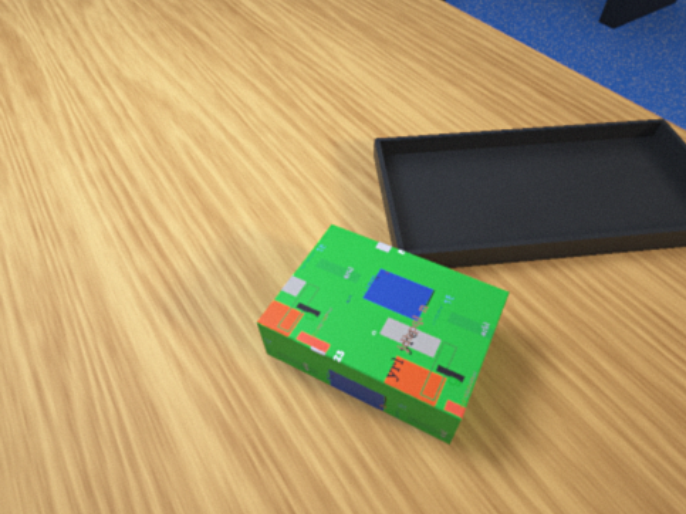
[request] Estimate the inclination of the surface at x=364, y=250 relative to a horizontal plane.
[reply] ~0°
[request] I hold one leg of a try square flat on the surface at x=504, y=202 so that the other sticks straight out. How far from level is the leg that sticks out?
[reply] ~90°
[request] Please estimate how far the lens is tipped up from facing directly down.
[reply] ~39°
